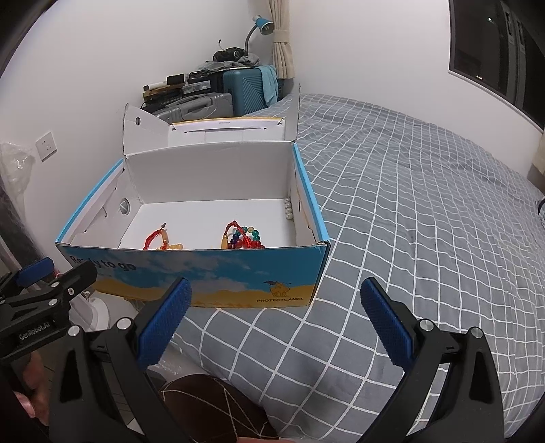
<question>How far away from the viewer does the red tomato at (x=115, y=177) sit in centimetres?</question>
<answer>I don't see any red tomato in this image.</answer>
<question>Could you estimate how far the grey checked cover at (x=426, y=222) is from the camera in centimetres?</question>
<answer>Its depth is about 36.4 cm.</answer>
